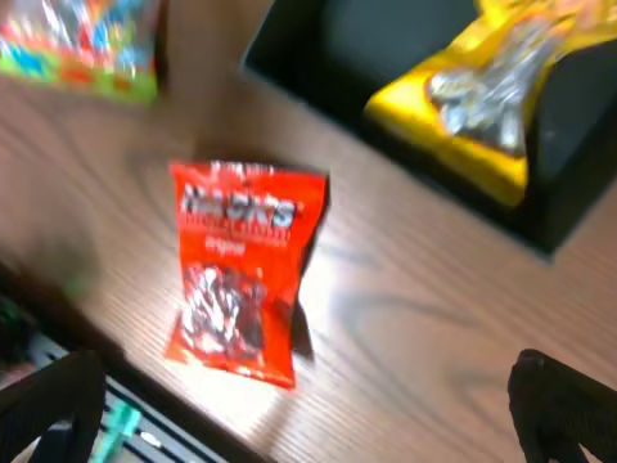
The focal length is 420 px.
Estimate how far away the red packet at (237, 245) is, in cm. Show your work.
Physical size ≈ 15.7 cm
Endpoints: (216, 368), (252, 164)
Apparent size = sqrt((252 - 216)^2 + (368 - 164)^2) = 207 px
Depth = focal length * physical size / apparent size = 420 * 15.7 / 207 = 31.9 cm
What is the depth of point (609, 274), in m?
0.275
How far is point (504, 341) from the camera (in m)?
0.298
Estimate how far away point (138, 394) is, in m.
0.364
